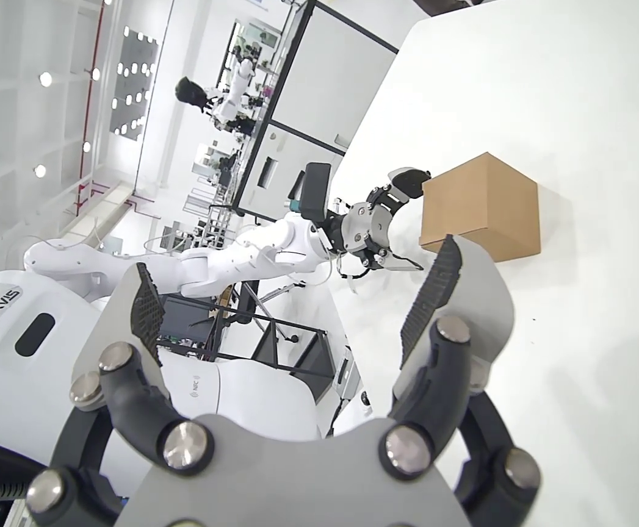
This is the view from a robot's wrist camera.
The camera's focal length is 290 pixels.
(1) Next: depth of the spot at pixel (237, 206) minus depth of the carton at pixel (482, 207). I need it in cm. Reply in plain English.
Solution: Roughly 89.3 centimeters farther from the camera.
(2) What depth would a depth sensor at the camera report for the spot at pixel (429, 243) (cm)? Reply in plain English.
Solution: I'd say 32.1 centimeters.
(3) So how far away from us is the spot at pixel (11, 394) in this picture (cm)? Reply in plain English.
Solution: 29.3 centimeters.
